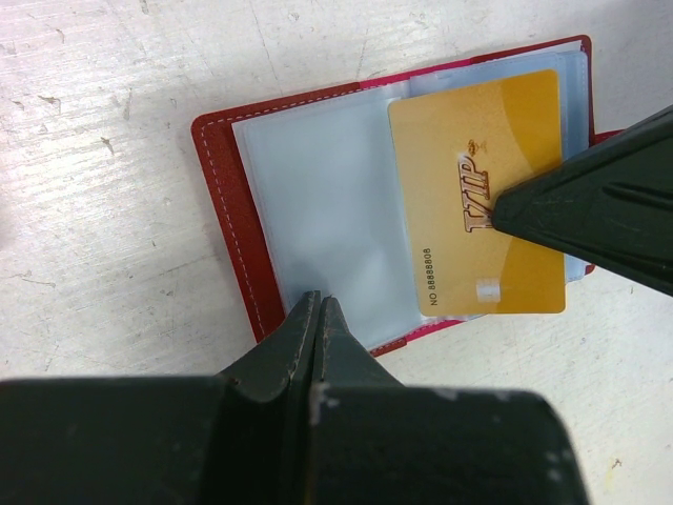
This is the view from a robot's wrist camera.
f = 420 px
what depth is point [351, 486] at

29 millimetres

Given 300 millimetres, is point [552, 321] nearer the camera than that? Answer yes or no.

yes

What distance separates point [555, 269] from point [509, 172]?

39 millimetres

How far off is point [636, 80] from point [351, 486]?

225 millimetres

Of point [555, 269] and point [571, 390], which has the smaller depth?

point [555, 269]

